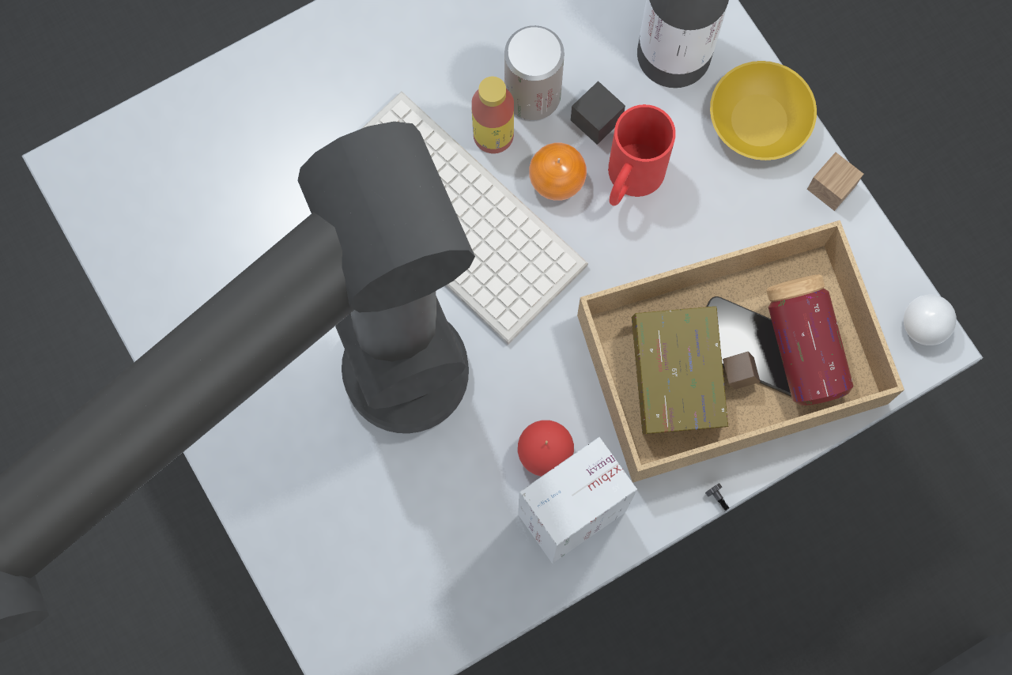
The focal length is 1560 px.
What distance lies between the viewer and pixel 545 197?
5.824 ft

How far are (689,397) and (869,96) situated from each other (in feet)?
3.308

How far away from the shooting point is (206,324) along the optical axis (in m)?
1.230

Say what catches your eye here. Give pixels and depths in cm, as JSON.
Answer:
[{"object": "box", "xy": [679, 370], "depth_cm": 168.5}]

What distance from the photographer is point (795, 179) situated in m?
1.809

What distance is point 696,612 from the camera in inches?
90.47

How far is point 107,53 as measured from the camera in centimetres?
252.0

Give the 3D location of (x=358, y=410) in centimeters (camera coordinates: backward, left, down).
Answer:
(-171.6, 16.2, 8.0)

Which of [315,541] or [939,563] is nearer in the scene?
[315,541]

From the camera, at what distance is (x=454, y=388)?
171.2 cm

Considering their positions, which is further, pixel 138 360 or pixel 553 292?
pixel 553 292

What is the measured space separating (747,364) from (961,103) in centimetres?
100.4

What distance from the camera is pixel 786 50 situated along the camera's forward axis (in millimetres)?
2520

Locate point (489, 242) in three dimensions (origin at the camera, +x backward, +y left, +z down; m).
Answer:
(-1.772, 0.019, -0.108)

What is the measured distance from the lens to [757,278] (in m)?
1.776

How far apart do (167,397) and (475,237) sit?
24.24 inches

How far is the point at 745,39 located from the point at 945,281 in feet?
2.444

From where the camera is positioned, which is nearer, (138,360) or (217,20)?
(138,360)
